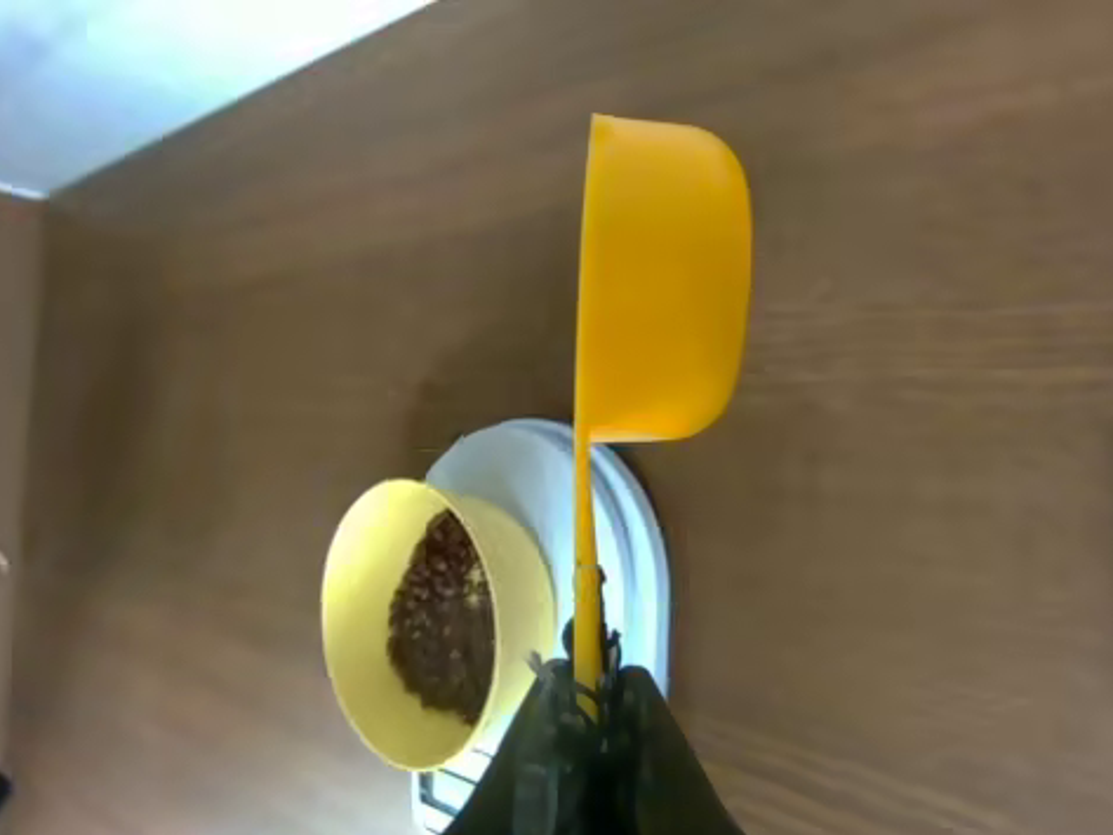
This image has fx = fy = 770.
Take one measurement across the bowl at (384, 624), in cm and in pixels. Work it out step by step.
Actual size ≈ 11.6 cm
Opposite edges: (438, 488), (438, 770)
Apparent size = 770 - 488 = 282 px
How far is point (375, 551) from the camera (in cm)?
35.5
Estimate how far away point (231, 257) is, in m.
0.603
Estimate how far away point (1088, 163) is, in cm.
25.2
